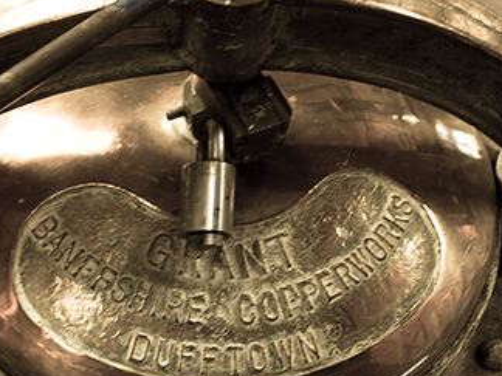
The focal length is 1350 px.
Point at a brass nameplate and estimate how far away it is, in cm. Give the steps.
Location: (230, 285)
Edge pixels: (16, 288), (437, 273)
Size in the image = √((437 - 16)² + (288 - 273)²) = 421 px
Physical size ≈ 33.1 cm
Depth = focal length · physical size / size in the image = 1350 · 33.1 / 421 = 106.1 cm
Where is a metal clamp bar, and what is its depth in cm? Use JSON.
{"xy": [67, 47], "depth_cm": 91.7}
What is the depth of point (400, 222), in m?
1.097
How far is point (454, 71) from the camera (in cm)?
105.6
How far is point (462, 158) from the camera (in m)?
1.150
